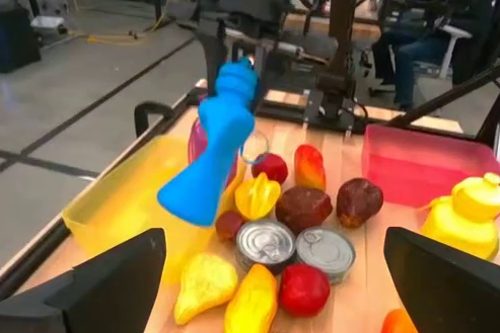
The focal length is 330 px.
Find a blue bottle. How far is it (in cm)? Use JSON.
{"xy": [208, 161], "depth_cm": 33.0}
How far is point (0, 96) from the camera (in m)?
2.626
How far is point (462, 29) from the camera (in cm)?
212.5
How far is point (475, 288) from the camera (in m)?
0.070
